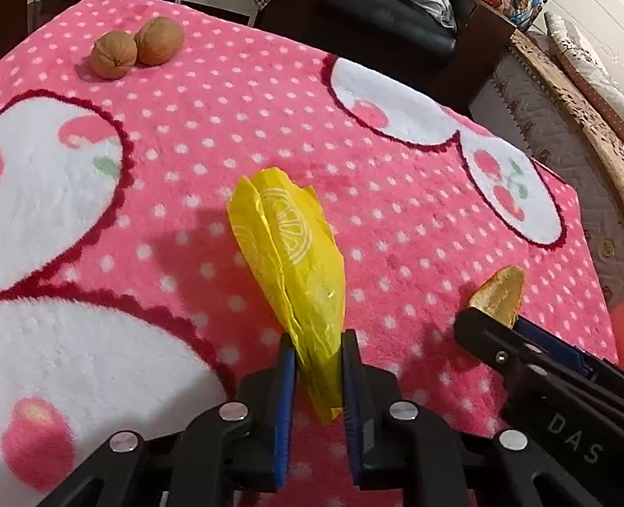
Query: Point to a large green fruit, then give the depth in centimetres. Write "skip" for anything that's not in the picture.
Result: skip
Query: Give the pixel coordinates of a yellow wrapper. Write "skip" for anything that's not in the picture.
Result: (x=293, y=263)
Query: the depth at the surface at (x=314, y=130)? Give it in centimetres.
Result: 22.1
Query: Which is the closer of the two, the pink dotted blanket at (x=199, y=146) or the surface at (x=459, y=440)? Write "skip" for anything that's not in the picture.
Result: surface at (x=459, y=440)
